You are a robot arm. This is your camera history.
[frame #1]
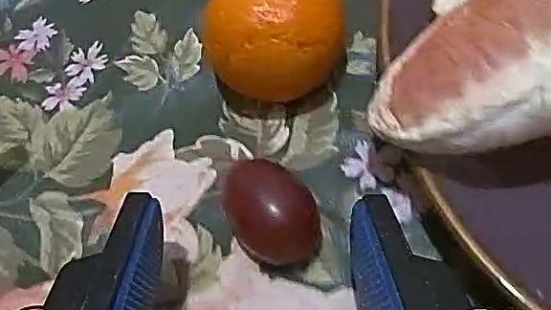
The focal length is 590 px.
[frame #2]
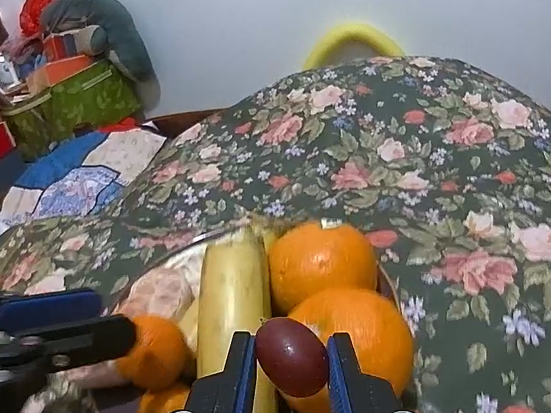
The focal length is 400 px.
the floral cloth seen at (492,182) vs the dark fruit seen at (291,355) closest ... the dark fruit
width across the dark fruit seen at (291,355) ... 2 centimeters
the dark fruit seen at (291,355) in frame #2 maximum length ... 3 centimeters
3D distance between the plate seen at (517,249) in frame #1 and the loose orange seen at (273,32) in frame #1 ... 8 centimeters
